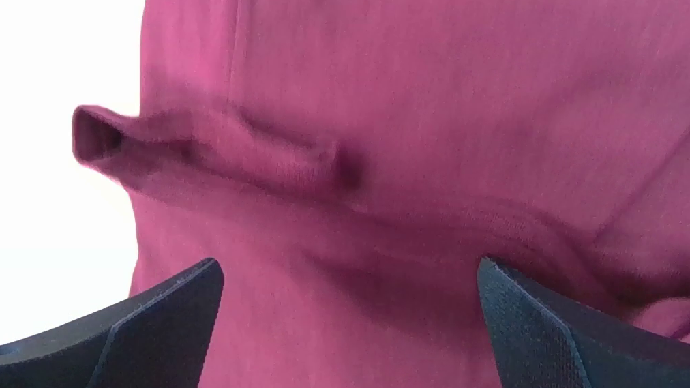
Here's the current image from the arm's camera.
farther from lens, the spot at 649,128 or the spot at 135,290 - the spot at 135,290
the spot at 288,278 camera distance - 19 cm
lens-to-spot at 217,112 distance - 18 cm
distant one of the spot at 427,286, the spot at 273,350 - the spot at 273,350
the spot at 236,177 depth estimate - 19 cm
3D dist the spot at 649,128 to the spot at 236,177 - 15 cm
